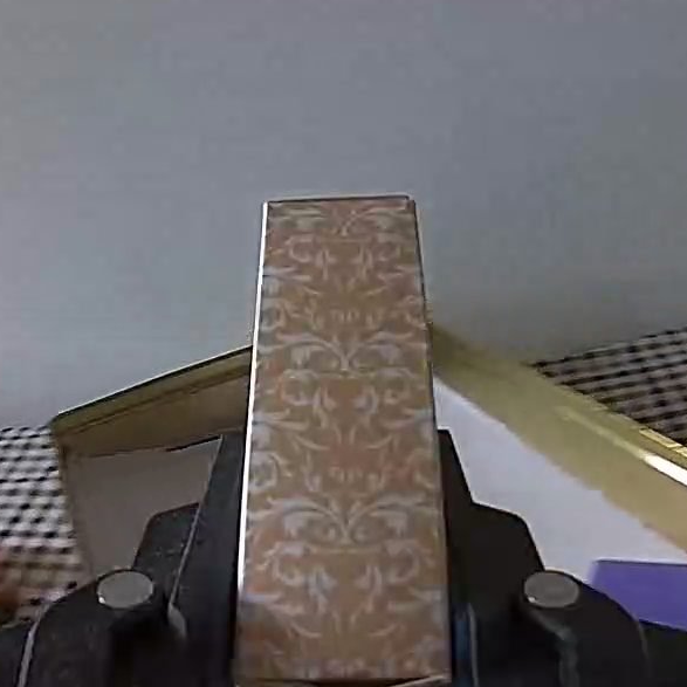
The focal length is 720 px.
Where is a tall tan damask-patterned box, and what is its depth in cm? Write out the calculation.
Pixel: (343, 503)
Edges: (247, 440), (435, 440)
Span in pixels = 435 - 247 = 188 px
Actual span: about 2.6 cm
Distance = focal length * actual span / span in pixels = 720 * 2.6 / 188 = 10.0 cm
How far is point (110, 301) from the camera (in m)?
0.40
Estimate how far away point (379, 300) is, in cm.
11.2
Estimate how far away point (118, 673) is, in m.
0.07
